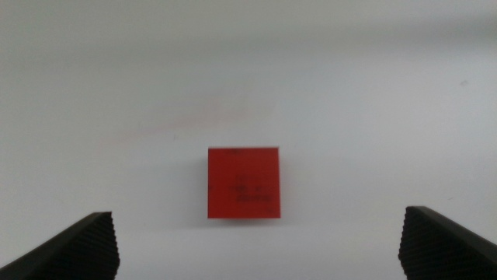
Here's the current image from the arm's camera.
### How close are the fingertips to the red cube seen at column 244, row 183, distance-wise in cm? Round it.
14

